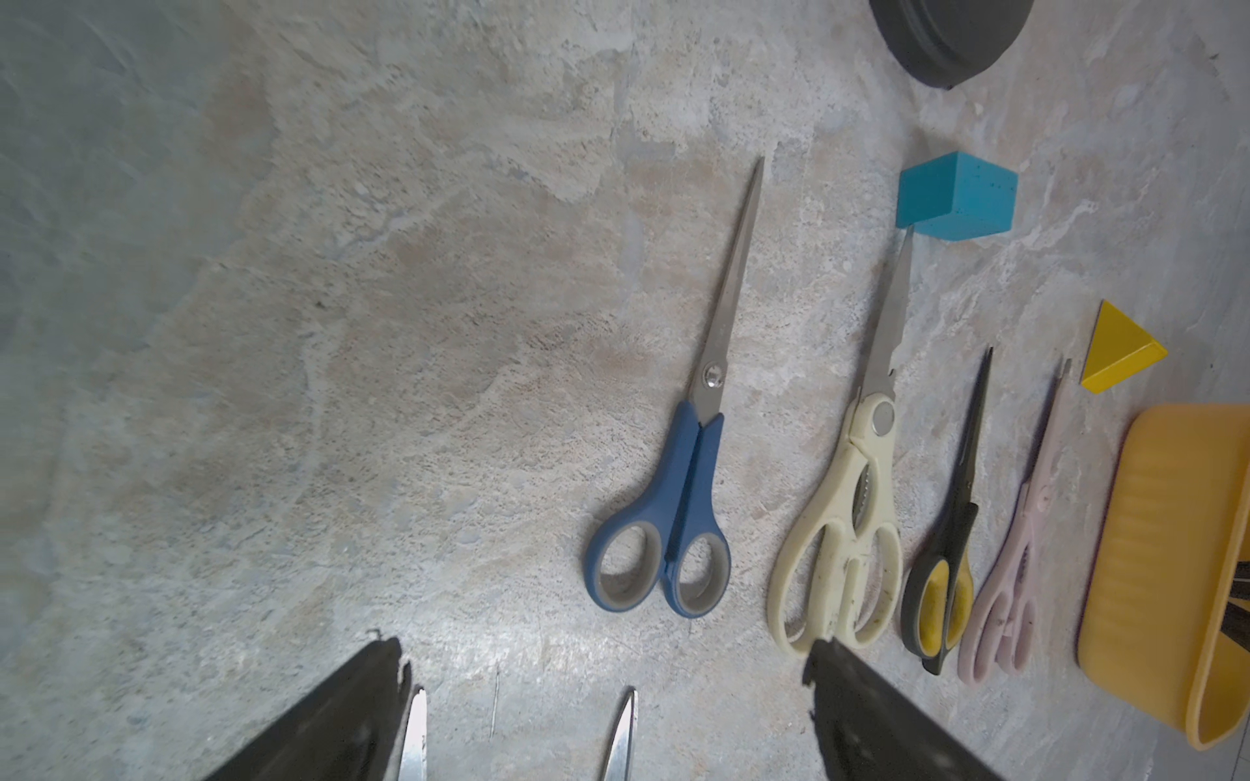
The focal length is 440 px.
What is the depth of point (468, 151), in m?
0.13
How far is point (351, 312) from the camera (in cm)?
12.3
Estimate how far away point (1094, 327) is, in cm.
30.5
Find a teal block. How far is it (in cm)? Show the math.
Location: (957, 193)
Opposite edges: (899, 189), (1014, 204)
Span in the image = sqrt((1014 - 899)^2 + (204 - 189)^2) = 116 px
Physical span: about 5.3 cm
Distance from the camera = focal length * physical span / span in the image = 440 * 5.3 / 116 = 20.1 cm
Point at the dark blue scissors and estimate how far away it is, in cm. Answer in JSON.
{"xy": [674, 519], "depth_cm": 17.2}
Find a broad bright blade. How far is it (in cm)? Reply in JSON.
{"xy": [879, 378], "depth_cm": 20.7}
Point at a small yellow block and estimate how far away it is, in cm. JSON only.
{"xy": [1126, 348], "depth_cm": 29.5}
